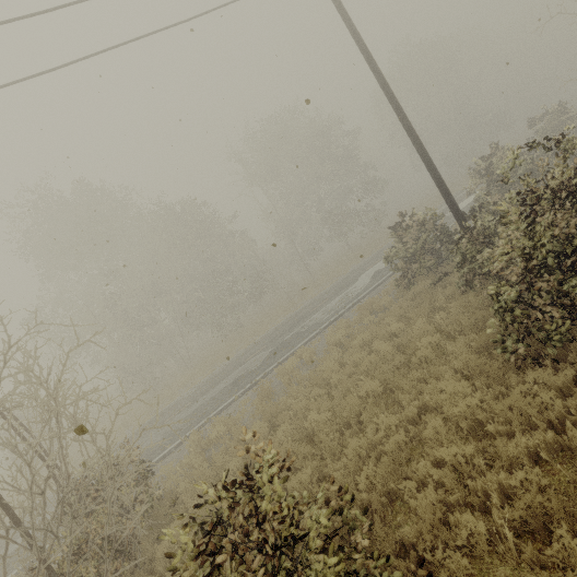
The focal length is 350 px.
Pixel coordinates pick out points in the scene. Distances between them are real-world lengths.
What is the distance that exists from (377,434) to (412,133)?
28.5ft

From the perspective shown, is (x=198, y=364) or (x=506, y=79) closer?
(x=198, y=364)

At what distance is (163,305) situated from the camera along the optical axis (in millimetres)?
28075

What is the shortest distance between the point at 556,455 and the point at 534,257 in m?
3.11

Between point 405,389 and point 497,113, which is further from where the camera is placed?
point 497,113

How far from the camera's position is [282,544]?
4309 mm

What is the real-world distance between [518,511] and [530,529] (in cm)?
59

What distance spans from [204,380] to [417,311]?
13833 millimetres

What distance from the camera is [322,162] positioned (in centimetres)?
3162

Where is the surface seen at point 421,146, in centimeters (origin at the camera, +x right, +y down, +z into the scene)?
(409, -442, 1088)

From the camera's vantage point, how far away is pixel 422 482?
6.24 m

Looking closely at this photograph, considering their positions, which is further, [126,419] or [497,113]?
[497,113]

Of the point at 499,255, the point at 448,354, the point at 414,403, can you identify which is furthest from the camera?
the point at 448,354

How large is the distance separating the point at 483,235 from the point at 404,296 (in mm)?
4942

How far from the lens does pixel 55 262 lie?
1056 inches

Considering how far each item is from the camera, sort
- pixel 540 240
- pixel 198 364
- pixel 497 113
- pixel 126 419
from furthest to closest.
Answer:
1. pixel 497 113
2. pixel 198 364
3. pixel 126 419
4. pixel 540 240

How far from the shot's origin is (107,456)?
657cm

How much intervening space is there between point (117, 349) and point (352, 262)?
19.8 m

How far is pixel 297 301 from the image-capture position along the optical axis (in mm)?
29301

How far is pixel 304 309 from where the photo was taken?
23.2 metres
